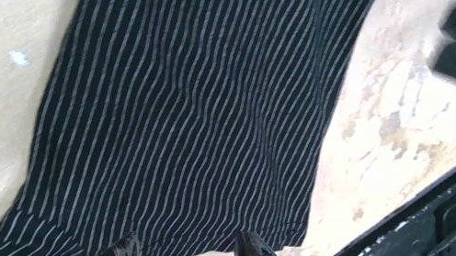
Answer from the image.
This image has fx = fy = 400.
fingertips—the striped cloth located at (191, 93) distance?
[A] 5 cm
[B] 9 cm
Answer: B
